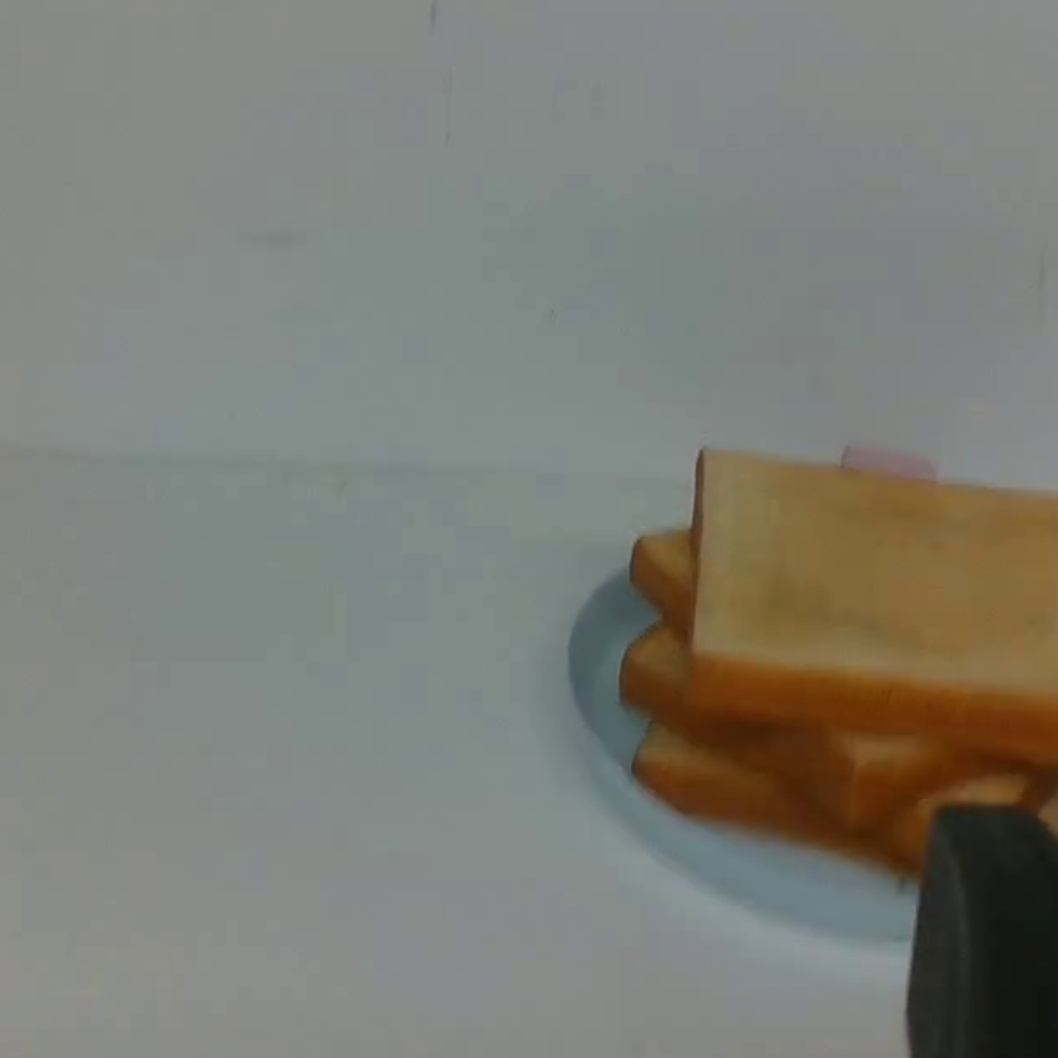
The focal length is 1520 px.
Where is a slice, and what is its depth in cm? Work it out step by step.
Pixel: (703, 781)
Opposite edges: (637, 753), (882, 869)
Apparent size = sqrt((882 - 637)^2 + (869 - 753)^2) = 271 px
Actual size: about 7.3 cm
Distance = focal length * actual size / apparent size = 1520 * 7.3 / 271 = 40.9 cm
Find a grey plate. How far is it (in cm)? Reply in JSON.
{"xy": [793, 882], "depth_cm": 39.4}
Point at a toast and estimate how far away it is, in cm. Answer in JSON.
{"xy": [898, 600], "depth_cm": 42.0}
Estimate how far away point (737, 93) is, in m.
0.549
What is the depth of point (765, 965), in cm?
38.5
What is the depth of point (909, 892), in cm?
40.1
